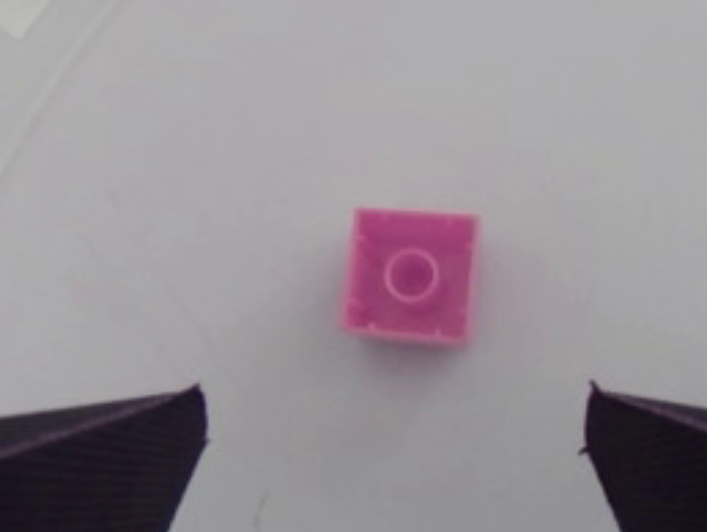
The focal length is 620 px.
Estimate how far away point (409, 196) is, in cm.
18.0
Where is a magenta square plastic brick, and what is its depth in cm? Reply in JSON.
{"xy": [409, 253], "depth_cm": 15.4}
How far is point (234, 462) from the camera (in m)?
0.169
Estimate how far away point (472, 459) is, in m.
0.158
